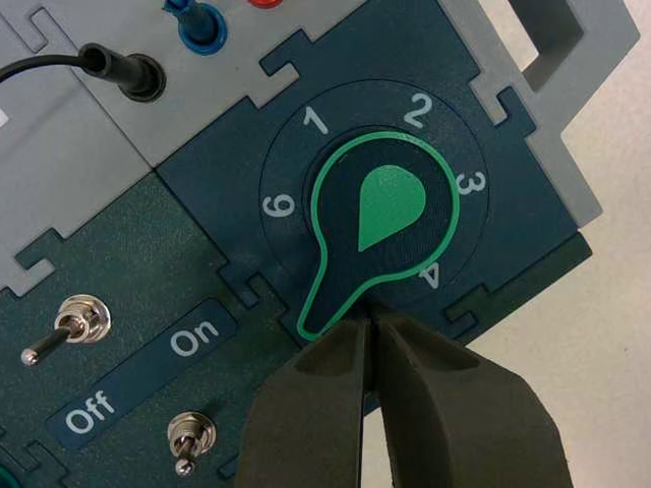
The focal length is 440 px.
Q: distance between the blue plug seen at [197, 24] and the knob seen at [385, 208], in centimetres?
Around 7.1 cm.
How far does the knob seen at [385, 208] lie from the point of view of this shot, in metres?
Approximately 0.120 m.
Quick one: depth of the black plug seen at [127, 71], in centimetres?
About 11.4 cm from the camera.
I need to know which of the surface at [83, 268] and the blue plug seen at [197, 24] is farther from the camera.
That's the surface at [83, 268].
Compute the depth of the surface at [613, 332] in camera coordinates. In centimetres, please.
Estimated at 24.6 cm.
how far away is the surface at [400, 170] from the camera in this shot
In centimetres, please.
I'd estimate 11.8 cm.
